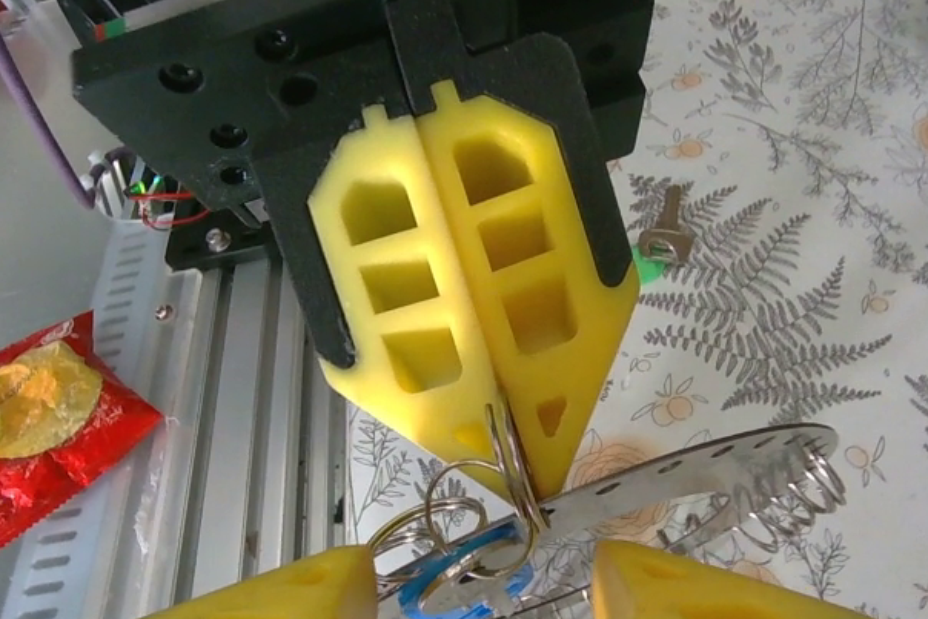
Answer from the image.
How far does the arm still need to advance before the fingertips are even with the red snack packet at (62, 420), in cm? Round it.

16

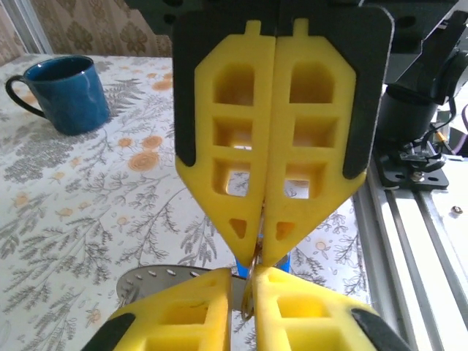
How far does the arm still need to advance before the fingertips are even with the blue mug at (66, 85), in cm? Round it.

30

